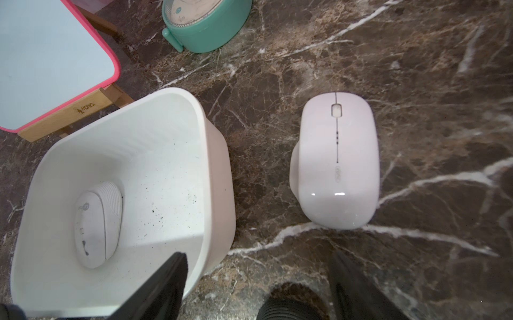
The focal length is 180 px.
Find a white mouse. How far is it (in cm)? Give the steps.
Position in the image: (335, 154)
Edges: (333, 228), (336, 92)
Apparent span = √((336 − 333)² + (228 − 92)²) = 136 px
Actual span ≈ 10.8 cm
Distance = focal length × actual span / apparent span = 180 × 10.8 / 136 = 14.3 cm
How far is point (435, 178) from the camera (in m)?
0.135
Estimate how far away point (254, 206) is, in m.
0.180
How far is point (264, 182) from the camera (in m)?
0.182
